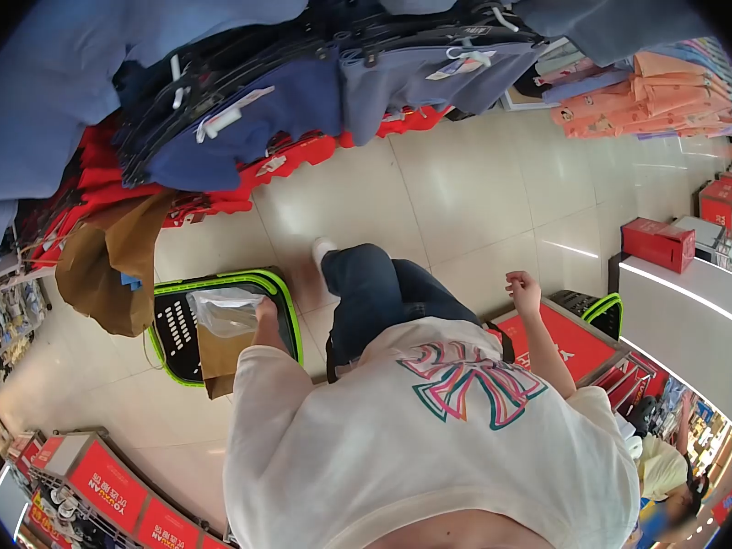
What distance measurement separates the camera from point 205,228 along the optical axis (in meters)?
1.052

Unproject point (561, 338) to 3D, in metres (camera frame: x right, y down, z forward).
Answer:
(0.775, 0.245, 0.895)

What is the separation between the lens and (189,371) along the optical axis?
81.9cm

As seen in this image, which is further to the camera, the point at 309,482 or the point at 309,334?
the point at 309,334

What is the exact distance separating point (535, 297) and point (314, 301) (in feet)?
3.040

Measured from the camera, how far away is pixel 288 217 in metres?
1.104

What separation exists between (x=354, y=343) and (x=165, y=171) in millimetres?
388

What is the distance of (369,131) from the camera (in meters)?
0.513

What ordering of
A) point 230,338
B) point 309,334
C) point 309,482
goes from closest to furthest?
point 309,482 < point 230,338 < point 309,334

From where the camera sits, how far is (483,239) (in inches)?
49.78

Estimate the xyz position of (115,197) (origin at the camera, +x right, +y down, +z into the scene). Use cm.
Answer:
(-52.7, -17.1, 39.9)

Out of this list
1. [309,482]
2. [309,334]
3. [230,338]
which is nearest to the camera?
[309,482]

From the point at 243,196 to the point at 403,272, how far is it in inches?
23.20

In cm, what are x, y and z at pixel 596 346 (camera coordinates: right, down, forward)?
(90.9, 27.1, 80.1)

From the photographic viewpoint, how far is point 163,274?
106.8 cm

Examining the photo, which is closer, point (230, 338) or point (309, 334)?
point (230, 338)

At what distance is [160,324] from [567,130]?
1.519m

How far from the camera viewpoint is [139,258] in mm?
355

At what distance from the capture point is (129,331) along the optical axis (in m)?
0.420

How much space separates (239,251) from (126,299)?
0.701m

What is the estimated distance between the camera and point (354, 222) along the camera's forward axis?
3.803ft

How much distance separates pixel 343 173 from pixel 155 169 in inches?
35.11
